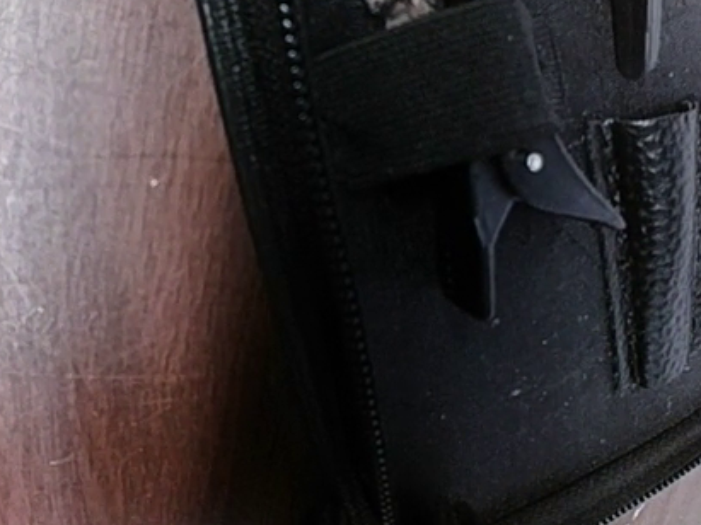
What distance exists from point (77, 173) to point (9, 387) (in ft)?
0.11

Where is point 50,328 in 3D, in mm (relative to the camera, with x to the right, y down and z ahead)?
(-42, 10, 74)

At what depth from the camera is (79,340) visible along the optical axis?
7.6 cm

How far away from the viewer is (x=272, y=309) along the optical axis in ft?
0.27

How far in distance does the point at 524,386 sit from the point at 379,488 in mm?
31

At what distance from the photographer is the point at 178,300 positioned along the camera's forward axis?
7.9cm

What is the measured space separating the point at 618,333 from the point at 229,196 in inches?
2.94

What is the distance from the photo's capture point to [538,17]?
0.08 meters

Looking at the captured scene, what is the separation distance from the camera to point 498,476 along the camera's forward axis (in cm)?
10.3

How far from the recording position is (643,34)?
0.09 m

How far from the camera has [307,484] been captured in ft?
0.31

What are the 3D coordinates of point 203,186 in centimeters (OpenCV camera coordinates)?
(-2.0, -1.0, 7.6)

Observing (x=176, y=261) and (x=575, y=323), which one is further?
(x=575, y=323)

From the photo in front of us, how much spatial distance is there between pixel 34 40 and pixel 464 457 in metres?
0.10

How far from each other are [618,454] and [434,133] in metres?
0.09

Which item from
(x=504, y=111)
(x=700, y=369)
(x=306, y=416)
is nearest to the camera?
(x=504, y=111)

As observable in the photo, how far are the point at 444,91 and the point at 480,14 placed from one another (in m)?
0.01

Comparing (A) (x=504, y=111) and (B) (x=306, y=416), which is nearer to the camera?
(A) (x=504, y=111)

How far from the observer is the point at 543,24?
0.269ft

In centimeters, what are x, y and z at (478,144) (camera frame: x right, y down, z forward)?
(1.6, -1.5, 7.0)

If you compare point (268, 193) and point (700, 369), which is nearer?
point (268, 193)

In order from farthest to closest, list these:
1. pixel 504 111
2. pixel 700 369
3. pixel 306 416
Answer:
pixel 700 369
pixel 306 416
pixel 504 111

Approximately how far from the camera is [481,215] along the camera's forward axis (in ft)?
0.27
